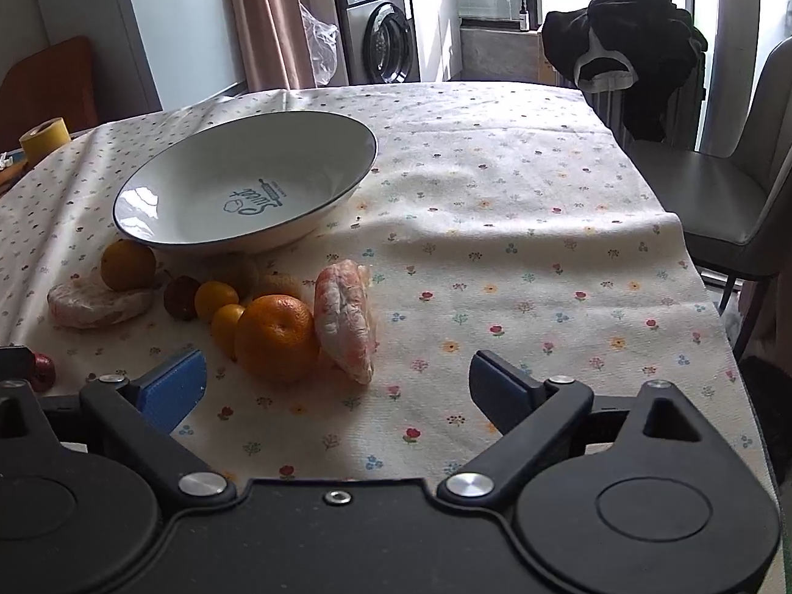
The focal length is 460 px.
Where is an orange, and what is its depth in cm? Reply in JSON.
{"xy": [275, 330], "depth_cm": 19.9}
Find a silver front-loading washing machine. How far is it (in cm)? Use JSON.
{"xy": [373, 3], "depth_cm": 169.6}
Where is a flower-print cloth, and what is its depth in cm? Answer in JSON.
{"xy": [502, 223], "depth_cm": 28.3}
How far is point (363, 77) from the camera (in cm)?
177.9
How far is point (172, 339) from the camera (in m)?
0.248
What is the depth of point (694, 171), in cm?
82.6
